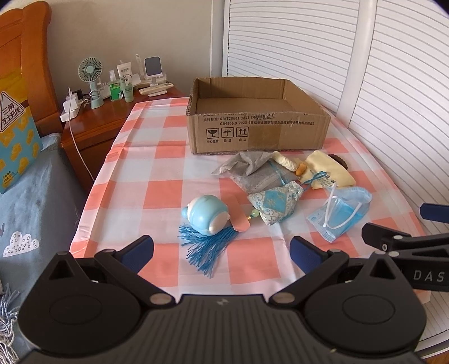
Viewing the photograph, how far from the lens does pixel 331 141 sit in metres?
0.41

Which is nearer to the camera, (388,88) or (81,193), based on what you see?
(388,88)

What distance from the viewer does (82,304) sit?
1.79 inches

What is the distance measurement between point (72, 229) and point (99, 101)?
0.51m

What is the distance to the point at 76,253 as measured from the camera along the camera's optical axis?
220 millimetres

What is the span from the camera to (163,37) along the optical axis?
0.79m

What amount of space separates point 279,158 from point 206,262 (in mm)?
194

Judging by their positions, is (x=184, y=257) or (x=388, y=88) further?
(x=388, y=88)

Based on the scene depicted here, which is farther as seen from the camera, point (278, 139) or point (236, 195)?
point (278, 139)

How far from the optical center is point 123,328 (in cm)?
4.1

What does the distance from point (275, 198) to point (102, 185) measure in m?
0.27

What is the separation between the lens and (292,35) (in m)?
0.56

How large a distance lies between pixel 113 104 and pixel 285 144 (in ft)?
2.21

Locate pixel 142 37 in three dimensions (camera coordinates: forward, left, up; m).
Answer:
(0.743, 0.374, 0.711)

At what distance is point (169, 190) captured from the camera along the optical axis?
0.31 m

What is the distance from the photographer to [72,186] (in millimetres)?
585

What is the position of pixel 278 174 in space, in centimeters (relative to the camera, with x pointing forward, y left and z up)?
(30.9, -8.5, 2.0)
